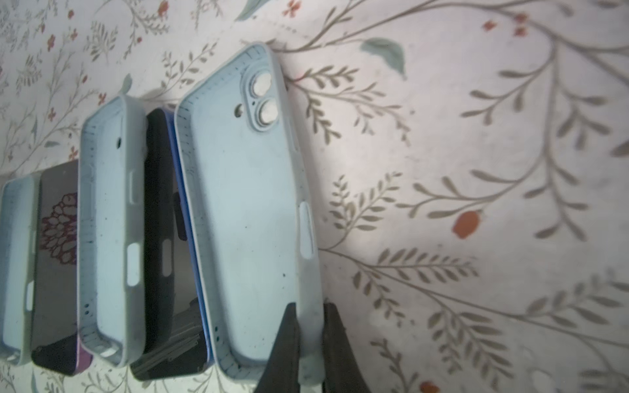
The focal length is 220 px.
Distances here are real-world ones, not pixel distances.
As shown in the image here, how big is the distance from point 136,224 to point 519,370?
188mm

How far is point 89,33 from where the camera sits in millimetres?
203

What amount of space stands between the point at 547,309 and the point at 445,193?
0.047 metres

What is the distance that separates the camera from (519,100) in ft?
0.270

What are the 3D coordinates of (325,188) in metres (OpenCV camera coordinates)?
(0.006, -0.001, 0.106)

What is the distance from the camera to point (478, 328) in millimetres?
80

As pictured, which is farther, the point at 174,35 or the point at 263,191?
the point at 174,35

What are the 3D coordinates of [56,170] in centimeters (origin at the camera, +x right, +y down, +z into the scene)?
(-21.9, -1.6, 18.7)

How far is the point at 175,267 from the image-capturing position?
128mm

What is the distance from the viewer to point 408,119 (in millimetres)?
96

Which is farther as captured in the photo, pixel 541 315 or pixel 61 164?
pixel 61 164

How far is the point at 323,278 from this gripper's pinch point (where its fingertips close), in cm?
1.6

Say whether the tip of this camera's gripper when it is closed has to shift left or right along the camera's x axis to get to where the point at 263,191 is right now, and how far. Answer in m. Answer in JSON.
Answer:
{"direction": "left", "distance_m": 0.025}

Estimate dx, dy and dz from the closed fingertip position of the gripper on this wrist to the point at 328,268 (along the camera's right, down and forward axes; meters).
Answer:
(0.008, -0.017, 0.008)

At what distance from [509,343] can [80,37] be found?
36.9 centimetres

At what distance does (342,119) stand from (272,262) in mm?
74

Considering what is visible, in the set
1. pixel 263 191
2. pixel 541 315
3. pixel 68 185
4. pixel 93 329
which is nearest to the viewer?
pixel 541 315

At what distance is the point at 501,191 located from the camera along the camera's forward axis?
0.082 meters

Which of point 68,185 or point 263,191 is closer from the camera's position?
point 263,191

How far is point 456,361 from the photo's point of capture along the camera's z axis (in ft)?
0.268

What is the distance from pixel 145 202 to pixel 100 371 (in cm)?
12.1

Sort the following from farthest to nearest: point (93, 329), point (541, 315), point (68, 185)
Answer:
1. point (68, 185)
2. point (93, 329)
3. point (541, 315)

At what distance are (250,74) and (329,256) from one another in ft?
0.336

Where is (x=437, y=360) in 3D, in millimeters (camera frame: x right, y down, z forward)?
(48, 61, 84)

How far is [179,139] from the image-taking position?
133 mm

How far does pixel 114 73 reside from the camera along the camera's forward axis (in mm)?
182

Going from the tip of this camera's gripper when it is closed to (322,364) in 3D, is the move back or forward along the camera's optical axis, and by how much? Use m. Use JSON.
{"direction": "back", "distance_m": 0.018}
